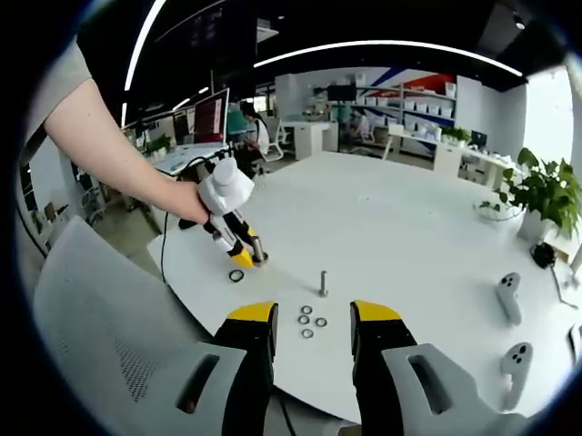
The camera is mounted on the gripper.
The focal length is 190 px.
<question>Hey, which is nearer the camera, pixel (x=243, y=151) or the washer near (x=236, y=275)?</question>
<answer>washer near (x=236, y=275)</answer>
<question>How far does the camera sit from the stud near (x=258, y=250), in inches? Just the number.</question>
<answer>14.6</answer>
<question>Depth to pixel (x=415, y=286), please. In inches, please. Just the number.</question>
<answer>12.2</answer>
<question>Depth reading at pixel (x=338, y=356), in inches? Just the number.</question>
<answer>8.6</answer>
<question>Determine whether pixel (x=310, y=179) is positioned at a distance of less than 20 inches from the camera. (yes/no)</question>
<answer>no</answer>
<question>Depth estimate for pixel (x=189, y=321), please. In inches, please. Just the number.</question>
<answer>10.5</answer>
<question>Quick one: depth of pixel (x=416, y=105), in inches? Just the number.</question>
<answer>151.8</answer>
<question>Estimate depth: pixel (x=316, y=357). In inches, please. Just the number.</question>
<answer>8.6</answer>
